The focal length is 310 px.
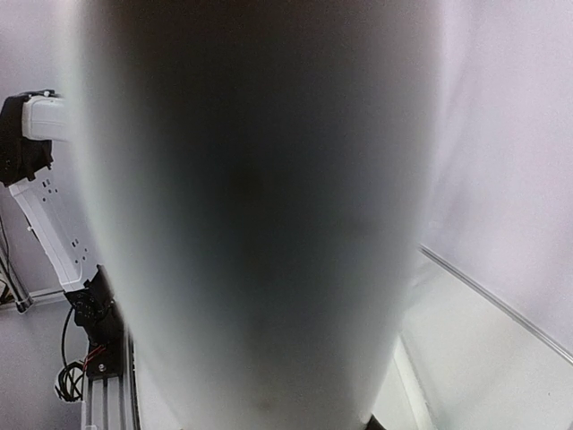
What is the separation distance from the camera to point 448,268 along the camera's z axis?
26.96 inches

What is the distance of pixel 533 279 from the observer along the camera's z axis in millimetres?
476

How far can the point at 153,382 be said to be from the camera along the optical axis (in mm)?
442

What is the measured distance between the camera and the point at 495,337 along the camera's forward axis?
0.461 m

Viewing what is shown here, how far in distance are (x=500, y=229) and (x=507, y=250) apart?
4.8cm

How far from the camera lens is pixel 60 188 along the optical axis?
0.545 meters

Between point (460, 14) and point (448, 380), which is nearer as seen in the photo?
point (448, 380)

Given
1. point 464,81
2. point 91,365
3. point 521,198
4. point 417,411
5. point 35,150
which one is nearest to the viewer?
point 35,150

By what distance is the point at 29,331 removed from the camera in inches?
19.92

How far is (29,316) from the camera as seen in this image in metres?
0.550

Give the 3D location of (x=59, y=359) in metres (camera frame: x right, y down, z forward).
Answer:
(-0.432, 0.282, 0.453)

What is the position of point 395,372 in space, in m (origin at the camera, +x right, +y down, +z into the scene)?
(0.189, 0.256, 0.438)

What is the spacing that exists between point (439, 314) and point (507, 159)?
13.54 inches

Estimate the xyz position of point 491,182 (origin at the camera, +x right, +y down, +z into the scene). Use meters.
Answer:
(0.452, -0.071, 0.550)

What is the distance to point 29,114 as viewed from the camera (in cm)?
28.4

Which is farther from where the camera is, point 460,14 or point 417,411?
point 460,14

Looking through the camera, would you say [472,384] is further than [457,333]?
No

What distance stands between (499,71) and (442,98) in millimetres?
172

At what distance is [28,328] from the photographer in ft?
1.691

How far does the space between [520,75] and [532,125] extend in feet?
0.323

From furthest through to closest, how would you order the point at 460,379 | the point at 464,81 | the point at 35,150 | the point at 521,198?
the point at 464,81, the point at 521,198, the point at 460,379, the point at 35,150

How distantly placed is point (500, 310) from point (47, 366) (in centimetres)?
93.4
